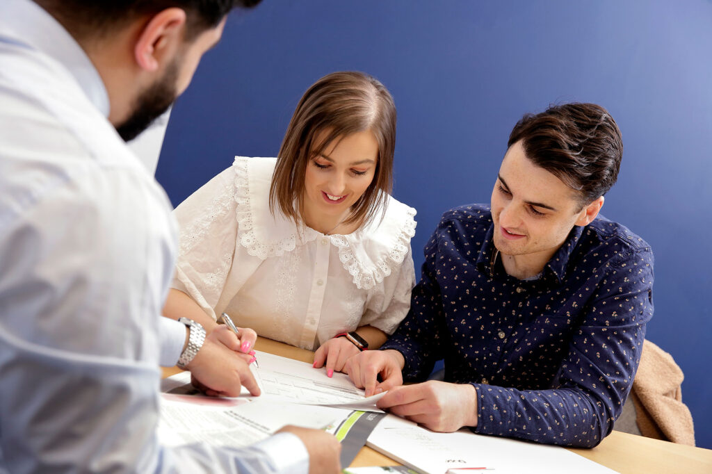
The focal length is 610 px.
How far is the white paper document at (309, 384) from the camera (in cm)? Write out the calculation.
Endpoints: (251, 365), (382, 396)
True size ≈ 27.5 cm
Size in pixels = √((382 − 251)² + (396 − 365)²) = 135 px
Distance = focal length × true size ÷ size in pixels = 610 × 27.5 ÷ 135 = 124.3 cm
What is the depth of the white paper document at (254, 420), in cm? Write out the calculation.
Endpoints: (159, 414), (338, 425)
True size ≈ 27.4 cm
Size in pixels = √((338 − 159)² + (425 − 414)²) = 179 px
Distance = focal length × true size ÷ size in pixels = 610 × 27.4 ÷ 179 = 93.4 cm
